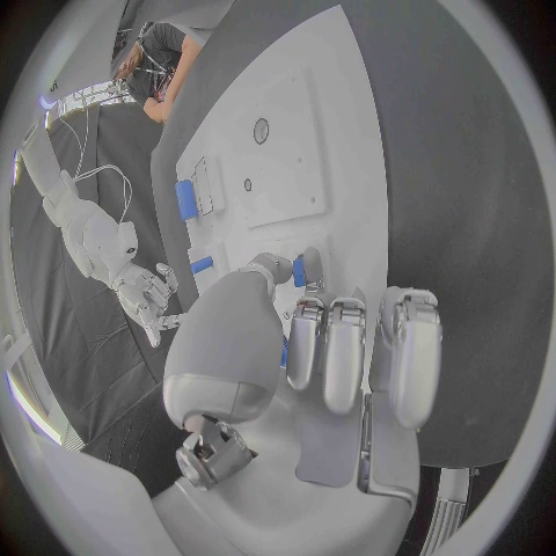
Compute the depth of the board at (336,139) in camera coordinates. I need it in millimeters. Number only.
106
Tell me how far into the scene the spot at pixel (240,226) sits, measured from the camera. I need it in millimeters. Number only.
209
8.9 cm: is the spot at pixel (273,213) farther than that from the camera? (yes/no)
yes
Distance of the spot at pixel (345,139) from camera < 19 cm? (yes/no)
yes
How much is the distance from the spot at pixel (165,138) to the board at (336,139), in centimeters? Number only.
54.3
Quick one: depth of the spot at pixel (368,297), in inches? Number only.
5.1
